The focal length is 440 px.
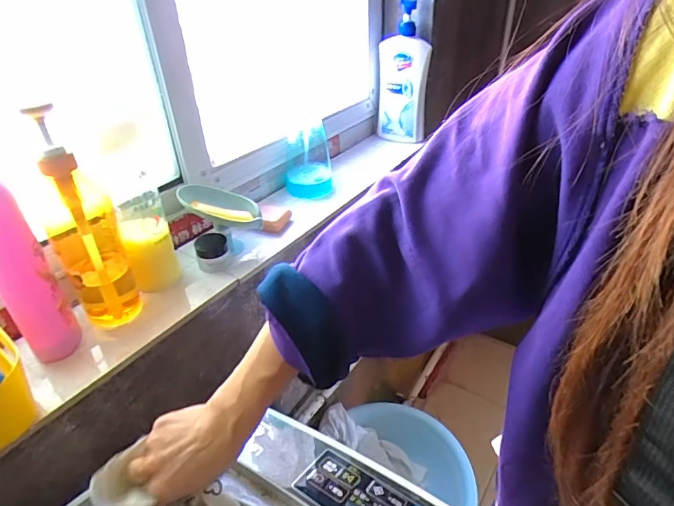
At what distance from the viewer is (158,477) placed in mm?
351

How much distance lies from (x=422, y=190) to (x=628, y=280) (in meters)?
0.142

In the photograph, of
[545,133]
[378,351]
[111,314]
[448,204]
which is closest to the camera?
[545,133]

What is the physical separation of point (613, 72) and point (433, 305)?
0.591 ft

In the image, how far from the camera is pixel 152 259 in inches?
20.43

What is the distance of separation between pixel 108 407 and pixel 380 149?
2.355 feet

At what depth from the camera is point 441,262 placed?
0.293m

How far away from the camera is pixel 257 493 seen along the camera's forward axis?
41.0 centimetres

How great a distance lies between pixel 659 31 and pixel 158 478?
42.1cm

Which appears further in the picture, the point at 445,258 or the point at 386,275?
the point at 386,275

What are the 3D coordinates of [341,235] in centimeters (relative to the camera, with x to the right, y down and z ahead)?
(0.3, -1.4, 34.2)

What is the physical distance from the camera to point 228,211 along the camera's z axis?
23.65 inches

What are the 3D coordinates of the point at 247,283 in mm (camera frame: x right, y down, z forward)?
(-122, 42, 602)

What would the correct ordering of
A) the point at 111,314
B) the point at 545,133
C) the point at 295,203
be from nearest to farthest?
the point at 545,133 < the point at 111,314 < the point at 295,203

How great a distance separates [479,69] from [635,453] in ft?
3.664

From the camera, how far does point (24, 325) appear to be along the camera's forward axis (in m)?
0.415

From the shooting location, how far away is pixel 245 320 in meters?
0.620

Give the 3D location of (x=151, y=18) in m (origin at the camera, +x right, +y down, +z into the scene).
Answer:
(-0.207, -0.260, 0.489)

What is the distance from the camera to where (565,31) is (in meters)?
0.210

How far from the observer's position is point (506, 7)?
1146 millimetres

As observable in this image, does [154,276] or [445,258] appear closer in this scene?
[445,258]

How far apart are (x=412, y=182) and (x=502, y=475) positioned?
0.254 metres

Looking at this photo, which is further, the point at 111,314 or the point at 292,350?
the point at 111,314
